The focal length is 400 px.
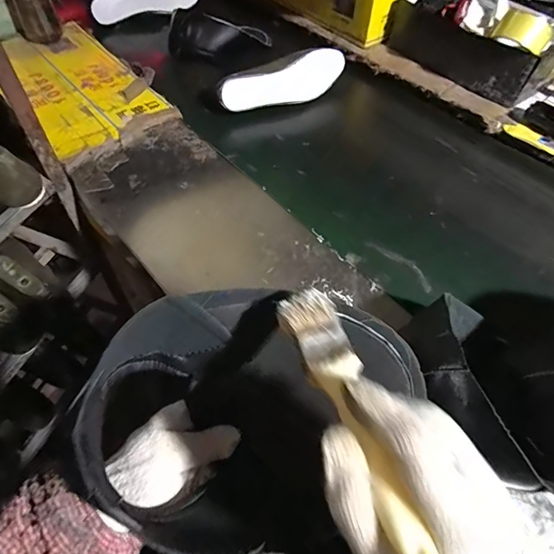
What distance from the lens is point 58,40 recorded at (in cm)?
82.7

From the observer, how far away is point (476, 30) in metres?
0.714

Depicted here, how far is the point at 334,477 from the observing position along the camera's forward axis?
20.5 centimetres

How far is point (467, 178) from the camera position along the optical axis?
0.685 m

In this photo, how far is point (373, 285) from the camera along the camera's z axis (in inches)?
21.06

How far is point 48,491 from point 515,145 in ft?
2.757

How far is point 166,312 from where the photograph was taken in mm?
306

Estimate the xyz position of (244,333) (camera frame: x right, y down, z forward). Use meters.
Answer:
(-0.027, 0.046, 0.332)

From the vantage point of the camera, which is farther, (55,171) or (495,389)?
(55,171)

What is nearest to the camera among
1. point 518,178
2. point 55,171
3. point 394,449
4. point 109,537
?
point 394,449

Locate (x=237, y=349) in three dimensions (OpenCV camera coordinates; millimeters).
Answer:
(-33, 59, 333)

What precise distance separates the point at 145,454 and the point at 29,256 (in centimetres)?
55.1

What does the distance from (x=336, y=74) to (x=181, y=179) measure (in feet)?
1.372

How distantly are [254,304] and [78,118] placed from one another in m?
0.562

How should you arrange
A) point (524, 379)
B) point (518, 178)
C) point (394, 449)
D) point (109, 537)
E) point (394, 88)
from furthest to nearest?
point (394, 88), point (518, 178), point (524, 379), point (109, 537), point (394, 449)

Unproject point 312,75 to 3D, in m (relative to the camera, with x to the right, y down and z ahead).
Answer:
(0.070, -0.403, 0.774)

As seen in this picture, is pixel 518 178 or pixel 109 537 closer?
pixel 109 537

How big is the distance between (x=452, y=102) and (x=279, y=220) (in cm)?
48.4

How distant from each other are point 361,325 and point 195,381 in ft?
0.486

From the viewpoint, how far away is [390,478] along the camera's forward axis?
198 mm

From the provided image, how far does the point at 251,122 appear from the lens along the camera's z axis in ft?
2.542

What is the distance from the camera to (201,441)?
34.8cm

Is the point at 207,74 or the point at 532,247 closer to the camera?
the point at 532,247
